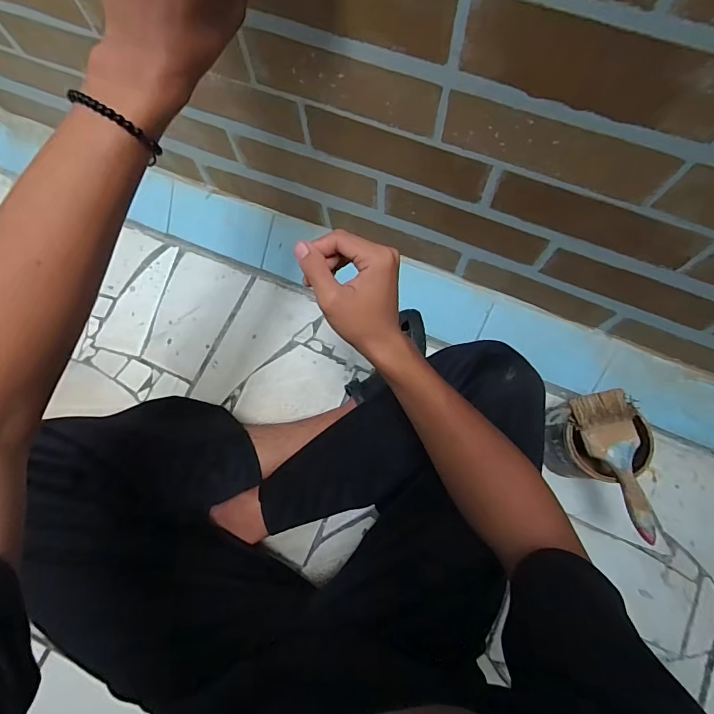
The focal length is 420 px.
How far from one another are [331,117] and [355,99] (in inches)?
5.87

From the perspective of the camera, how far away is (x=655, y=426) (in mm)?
683

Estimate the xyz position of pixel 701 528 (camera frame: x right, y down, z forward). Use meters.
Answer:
(0.530, 0.263, 0.648)

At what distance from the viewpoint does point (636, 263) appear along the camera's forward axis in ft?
1.593

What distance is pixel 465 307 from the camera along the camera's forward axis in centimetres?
70.4

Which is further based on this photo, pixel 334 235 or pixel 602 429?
pixel 602 429

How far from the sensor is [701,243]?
43.6 centimetres

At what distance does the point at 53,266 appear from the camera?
0.857 ft

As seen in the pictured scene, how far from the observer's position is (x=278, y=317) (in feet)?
2.477

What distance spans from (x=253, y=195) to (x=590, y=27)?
0.547m

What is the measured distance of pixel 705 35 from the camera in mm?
284

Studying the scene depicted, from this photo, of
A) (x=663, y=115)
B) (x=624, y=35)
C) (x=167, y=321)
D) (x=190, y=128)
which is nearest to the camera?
(x=624, y=35)

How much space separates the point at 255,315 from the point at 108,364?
27.6cm

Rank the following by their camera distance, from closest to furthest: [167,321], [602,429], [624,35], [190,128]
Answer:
[624,35] < [602,429] < [190,128] < [167,321]

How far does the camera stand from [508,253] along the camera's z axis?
23.07 inches

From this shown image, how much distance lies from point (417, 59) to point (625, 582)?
0.752m

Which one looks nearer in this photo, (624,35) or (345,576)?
(624,35)

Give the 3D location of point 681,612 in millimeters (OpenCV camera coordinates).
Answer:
(484, 381, 628)

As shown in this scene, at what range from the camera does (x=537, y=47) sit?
328 mm

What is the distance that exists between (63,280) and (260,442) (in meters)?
0.384

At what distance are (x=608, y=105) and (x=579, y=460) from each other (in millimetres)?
413

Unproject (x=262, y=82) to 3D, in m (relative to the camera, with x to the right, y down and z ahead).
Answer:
(-0.106, -0.308, 0.473)
